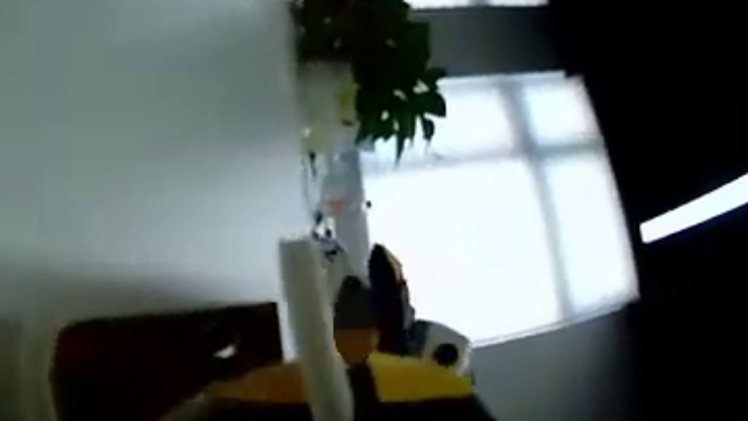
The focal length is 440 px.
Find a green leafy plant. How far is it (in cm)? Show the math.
Position in the image: (371, 32)
Edges: (341, 6), (431, 139)
Size in the image = sqrt((431 - 341)^2 + (139 - 6)^2) = 161 px
Physical size: about 40.9 cm
Depth = focal length * physical size / size in the image = 440 * 40.9 / 161 = 111.8 cm
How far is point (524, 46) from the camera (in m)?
3.013
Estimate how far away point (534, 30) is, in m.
3.063
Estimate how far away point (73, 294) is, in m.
0.101
